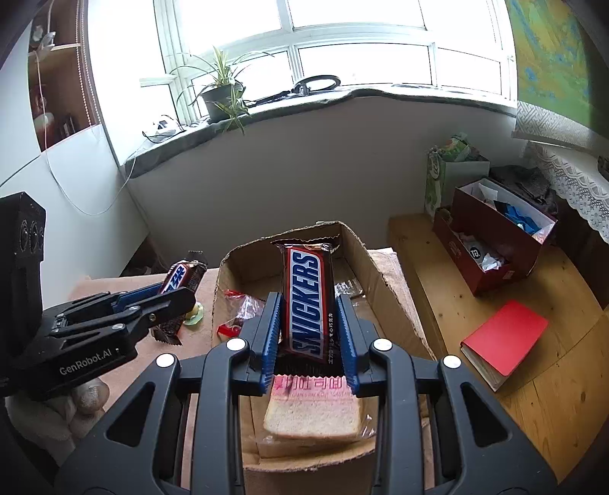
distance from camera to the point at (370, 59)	107.1 cm
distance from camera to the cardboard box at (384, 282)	21.8 cm
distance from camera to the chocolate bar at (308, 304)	10.9 cm
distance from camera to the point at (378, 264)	31.9 cm
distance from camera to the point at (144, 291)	15.2 cm
